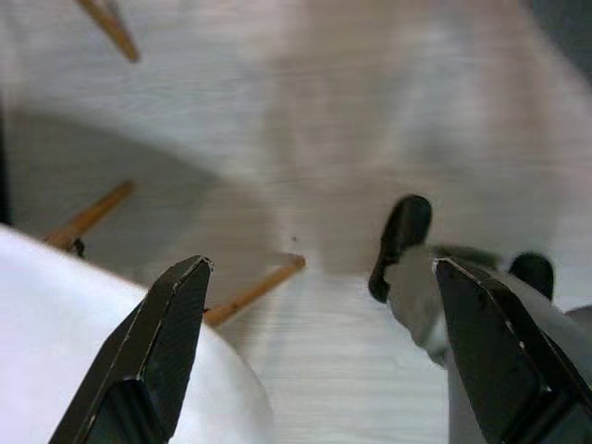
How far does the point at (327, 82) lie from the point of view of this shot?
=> 61.8 cm
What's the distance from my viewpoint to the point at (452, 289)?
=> 10.6 cm
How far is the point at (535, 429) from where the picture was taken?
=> 7.2 cm
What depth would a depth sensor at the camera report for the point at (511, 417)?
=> 7.3 cm
